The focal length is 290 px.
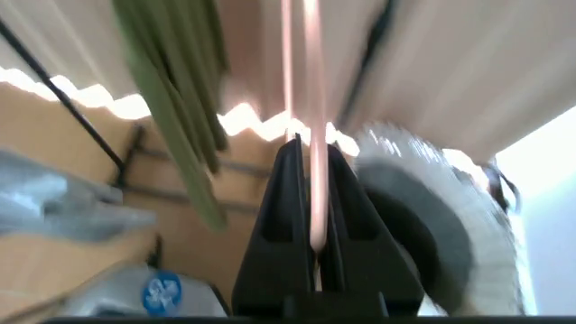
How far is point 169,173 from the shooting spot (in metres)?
1.107

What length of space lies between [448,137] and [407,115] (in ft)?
0.752

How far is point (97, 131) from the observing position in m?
1.148

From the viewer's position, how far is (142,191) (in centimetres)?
107.1

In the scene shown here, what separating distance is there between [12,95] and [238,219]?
1.076 metres

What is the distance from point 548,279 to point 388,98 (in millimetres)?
727

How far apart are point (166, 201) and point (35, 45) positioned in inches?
26.26

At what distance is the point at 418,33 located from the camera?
2.671 feet

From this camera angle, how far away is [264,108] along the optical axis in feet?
3.613

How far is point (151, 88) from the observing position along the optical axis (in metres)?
0.452

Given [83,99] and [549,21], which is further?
[83,99]

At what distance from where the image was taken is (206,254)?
0.994 m

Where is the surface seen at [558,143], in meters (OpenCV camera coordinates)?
(0.827, -0.055, 0.890)

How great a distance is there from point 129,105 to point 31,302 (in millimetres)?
755

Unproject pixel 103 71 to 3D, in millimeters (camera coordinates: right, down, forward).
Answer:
(-669, -327, 1041)

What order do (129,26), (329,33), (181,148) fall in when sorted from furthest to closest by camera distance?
(329,33) > (181,148) > (129,26)

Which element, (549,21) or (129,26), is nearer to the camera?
(129,26)

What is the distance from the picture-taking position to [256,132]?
118.4 cm

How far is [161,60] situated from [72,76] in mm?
870

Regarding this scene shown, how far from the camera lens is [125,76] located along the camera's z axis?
106.2 centimetres

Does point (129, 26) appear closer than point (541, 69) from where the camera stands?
Yes

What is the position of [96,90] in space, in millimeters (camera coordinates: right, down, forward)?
(-782, -290, 1171)

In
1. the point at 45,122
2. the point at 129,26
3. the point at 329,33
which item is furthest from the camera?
the point at 45,122
